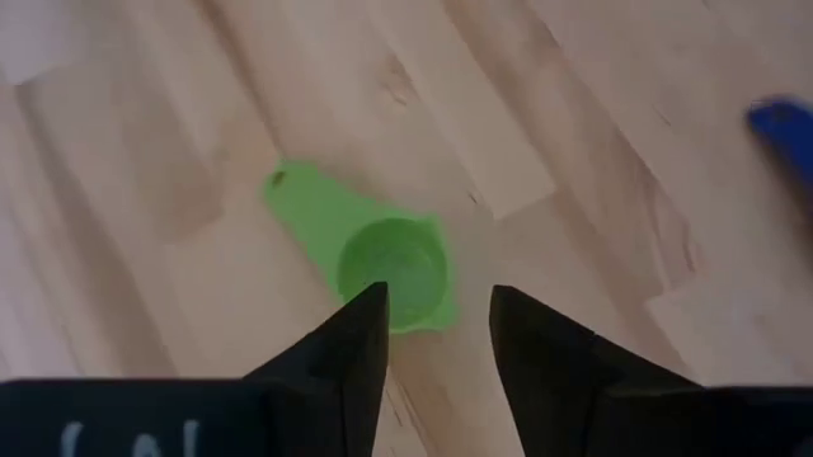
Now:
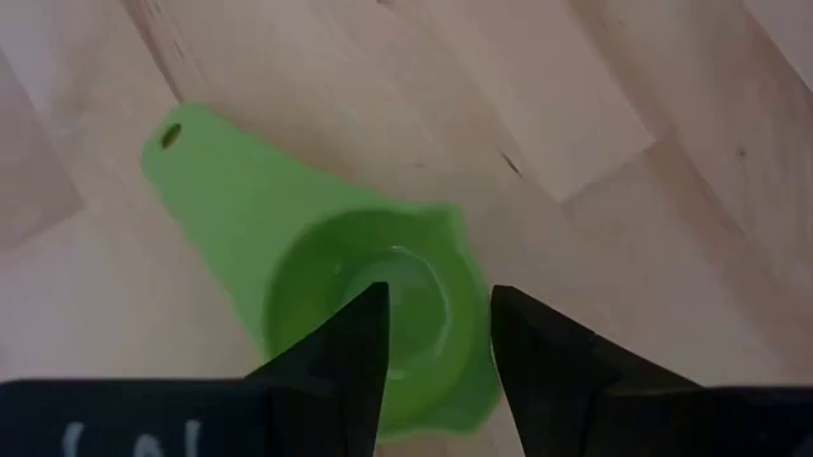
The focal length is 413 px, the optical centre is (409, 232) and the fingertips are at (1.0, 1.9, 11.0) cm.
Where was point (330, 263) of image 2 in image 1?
[376, 252]
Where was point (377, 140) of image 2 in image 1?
[398, 180]
